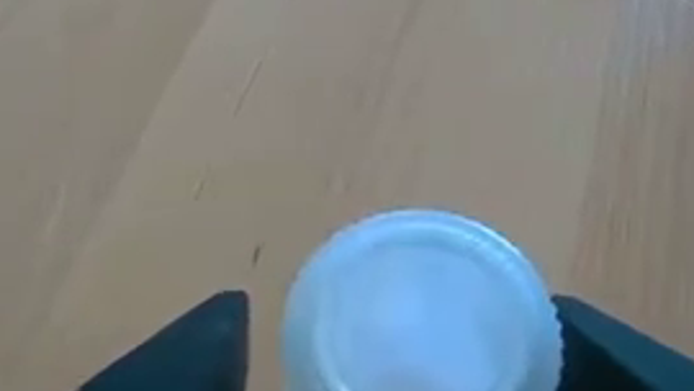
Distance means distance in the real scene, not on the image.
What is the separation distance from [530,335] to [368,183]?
0.280ft

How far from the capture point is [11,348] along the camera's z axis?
155 mm

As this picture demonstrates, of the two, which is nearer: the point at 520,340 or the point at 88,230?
the point at 520,340

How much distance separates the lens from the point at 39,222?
0.553ft

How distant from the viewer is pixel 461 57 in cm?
19.4

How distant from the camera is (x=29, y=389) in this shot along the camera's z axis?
0.151 meters

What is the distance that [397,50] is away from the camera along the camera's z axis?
194 mm

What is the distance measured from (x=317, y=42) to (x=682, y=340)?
3.98 inches

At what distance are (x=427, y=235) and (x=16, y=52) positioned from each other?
0.135 meters

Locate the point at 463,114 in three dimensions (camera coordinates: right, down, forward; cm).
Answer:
(2.6, -1.8, 18.5)

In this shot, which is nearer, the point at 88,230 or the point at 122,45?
the point at 88,230

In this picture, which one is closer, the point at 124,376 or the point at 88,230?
the point at 124,376

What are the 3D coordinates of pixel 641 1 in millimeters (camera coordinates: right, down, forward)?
(71, -47, 204)

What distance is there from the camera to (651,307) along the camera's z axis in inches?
6.39

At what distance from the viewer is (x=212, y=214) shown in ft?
0.560

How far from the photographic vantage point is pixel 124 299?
0.161 m

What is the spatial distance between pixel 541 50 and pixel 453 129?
32 millimetres

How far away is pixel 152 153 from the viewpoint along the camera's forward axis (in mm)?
178

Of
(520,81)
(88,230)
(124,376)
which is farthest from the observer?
(520,81)

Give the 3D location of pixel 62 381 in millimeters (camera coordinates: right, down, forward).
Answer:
(-52, 34, 152)

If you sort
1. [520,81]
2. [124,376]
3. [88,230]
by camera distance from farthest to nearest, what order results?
[520,81] → [88,230] → [124,376]

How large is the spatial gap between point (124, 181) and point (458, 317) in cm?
10.2

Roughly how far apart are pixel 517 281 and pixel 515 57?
10.9cm
